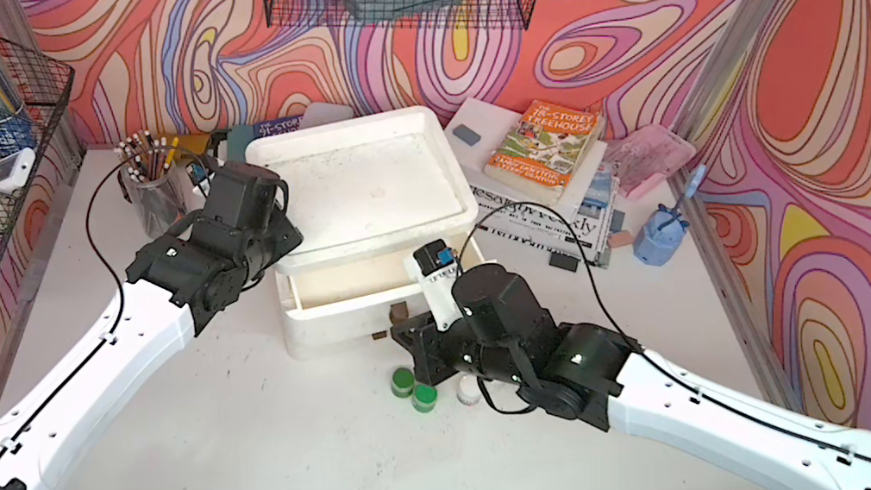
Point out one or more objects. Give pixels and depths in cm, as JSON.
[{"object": "dark books behind cabinet", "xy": [286, 122], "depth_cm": 119.4}, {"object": "blue small cup", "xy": [659, 231], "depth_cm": 100.2}, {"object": "pink plastic bag", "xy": [639, 159], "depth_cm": 119.3}, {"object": "orange cover book", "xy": [543, 149], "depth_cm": 105.0}, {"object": "mesh pencil cup", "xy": [146, 159], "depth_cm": 99.7}]
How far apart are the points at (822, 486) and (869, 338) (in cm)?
51.9
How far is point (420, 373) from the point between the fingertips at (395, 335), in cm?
10.3
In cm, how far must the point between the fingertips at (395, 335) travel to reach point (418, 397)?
15.6
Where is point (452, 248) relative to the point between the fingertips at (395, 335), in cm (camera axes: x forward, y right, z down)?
-10.2, 5.3, -11.3
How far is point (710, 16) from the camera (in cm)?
105.9
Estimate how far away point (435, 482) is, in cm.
84.2
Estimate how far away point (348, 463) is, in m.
0.859
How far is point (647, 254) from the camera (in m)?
1.044
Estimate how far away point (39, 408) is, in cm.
44.1
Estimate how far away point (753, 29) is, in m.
1.044
